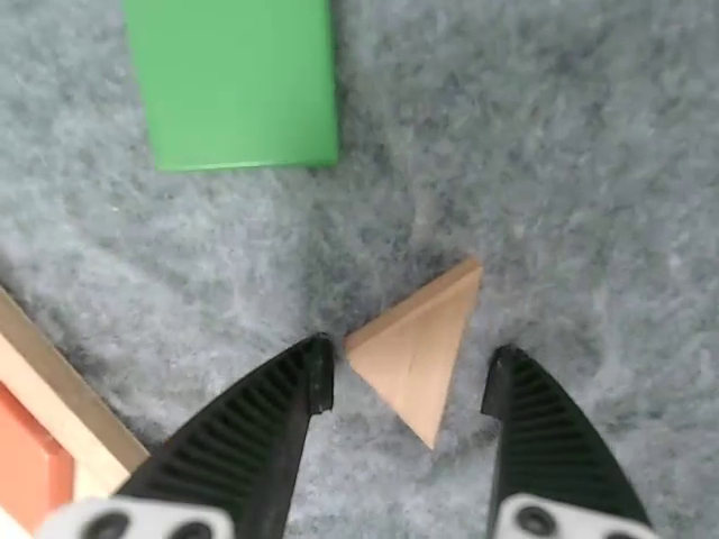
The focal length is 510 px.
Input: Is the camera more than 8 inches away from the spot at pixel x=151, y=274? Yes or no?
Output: no
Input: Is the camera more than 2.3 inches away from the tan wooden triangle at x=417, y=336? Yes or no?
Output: yes
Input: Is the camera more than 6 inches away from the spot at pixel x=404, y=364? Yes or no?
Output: no
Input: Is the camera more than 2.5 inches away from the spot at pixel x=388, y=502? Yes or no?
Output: yes
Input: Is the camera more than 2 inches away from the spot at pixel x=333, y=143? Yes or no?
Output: yes
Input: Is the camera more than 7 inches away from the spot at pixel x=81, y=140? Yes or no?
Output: no
